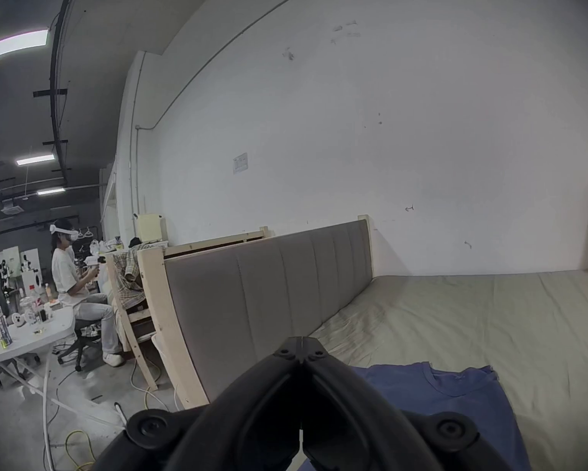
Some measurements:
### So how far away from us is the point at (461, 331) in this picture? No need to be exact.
494mm

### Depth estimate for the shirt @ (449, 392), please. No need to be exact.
296mm

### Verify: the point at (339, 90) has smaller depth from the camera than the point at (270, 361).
no

